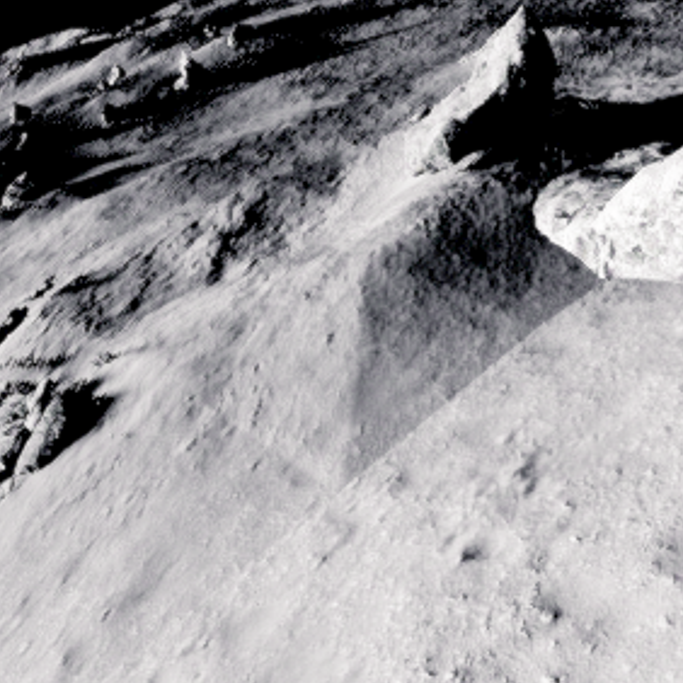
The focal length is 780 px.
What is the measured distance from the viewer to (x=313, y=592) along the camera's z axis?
9260 millimetres

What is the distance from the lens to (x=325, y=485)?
38.5 feet

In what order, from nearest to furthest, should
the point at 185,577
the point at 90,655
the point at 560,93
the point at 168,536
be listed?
the point at 90,655 → the point at 185,577 → the point at 168,536 → the point at 560,93

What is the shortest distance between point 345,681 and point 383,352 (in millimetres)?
6936

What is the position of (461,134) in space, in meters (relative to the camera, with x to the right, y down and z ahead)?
(2.73, -4.94, 18.85)

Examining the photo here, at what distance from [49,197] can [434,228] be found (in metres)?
51.3

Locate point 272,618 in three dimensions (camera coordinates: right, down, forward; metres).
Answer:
(-0.86, 3.26, 9.16)

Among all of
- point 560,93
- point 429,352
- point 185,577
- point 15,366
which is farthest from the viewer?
point 560,93

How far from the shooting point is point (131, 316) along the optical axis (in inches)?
947

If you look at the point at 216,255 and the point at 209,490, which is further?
the point at 216,255

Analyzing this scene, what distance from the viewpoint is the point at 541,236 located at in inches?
607

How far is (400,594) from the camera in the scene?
329 inches

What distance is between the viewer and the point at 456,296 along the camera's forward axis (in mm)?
14355

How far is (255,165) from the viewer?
47.3 meters

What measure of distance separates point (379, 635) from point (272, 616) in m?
1.81

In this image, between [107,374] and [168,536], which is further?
[107,374]

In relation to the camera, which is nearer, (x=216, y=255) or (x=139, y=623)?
(x=139, y=623)

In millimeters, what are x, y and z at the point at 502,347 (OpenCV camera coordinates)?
(2520, 90, 13003)

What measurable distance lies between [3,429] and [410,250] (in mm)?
10970

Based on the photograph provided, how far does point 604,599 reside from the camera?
6839 mm

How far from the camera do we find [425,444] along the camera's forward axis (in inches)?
449

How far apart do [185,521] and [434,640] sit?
5864 mm

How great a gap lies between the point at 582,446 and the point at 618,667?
11.2 ft
